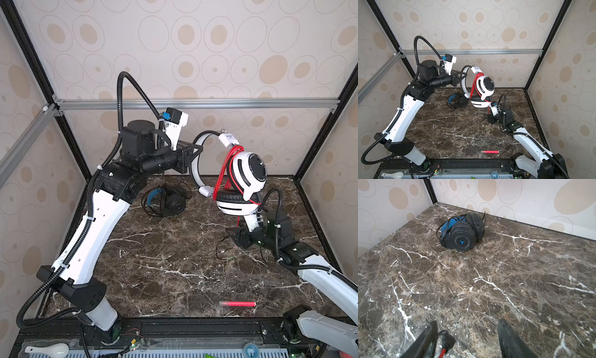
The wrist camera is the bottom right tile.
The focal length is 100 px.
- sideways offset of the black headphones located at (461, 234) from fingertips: Left by 0.02 m
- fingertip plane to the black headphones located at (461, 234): 0.29 m
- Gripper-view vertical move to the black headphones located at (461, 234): Up
